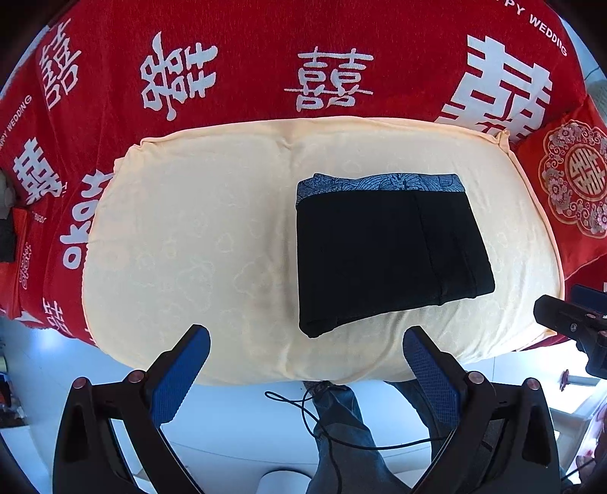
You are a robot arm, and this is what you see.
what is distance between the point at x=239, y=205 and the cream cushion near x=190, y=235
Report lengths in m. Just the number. 0.104
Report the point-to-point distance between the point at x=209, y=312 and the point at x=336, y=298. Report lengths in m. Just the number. 0.210
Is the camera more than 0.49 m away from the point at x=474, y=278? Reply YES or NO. NO
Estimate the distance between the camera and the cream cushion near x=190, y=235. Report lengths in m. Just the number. 0.381
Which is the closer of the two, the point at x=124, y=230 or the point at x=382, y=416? point at x=124, y=230
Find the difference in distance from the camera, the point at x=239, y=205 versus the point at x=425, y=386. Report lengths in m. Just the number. 0.317
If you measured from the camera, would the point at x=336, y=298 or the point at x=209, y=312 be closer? point at x=336, y=298
